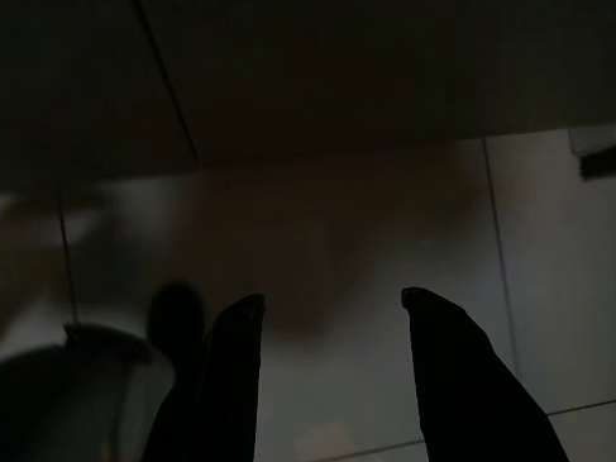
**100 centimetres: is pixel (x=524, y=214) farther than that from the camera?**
No

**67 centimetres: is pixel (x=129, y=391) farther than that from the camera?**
No

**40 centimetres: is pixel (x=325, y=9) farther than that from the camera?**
No

